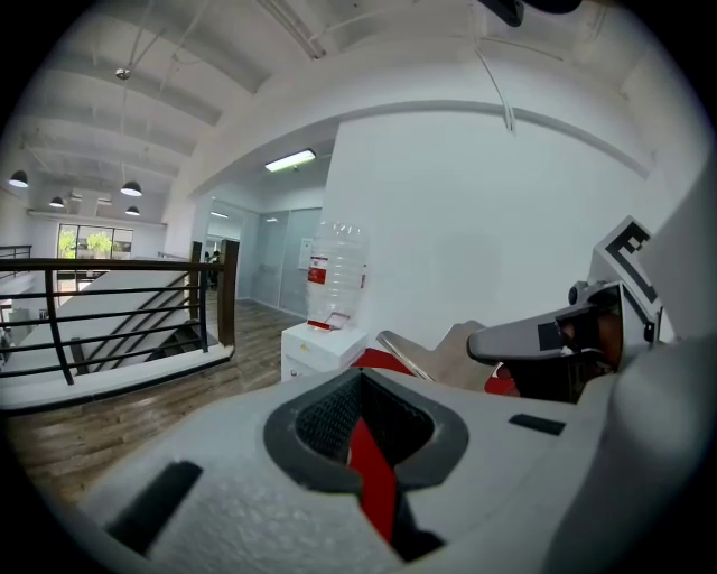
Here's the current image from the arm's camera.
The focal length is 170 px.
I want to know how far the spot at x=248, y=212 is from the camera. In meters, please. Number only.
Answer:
3.76
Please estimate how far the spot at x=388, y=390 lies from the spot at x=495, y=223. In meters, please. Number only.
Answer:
0.84
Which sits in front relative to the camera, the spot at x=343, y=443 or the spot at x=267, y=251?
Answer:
spot at x=343, y=443
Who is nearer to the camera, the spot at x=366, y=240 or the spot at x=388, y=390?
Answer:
spot at x=388, y=390
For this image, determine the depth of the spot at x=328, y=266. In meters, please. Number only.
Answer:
0.62
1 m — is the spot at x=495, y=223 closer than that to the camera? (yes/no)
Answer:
yes
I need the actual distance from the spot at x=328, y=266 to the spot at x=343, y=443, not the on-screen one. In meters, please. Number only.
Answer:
0.57
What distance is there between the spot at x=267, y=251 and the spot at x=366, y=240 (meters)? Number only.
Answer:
4.02
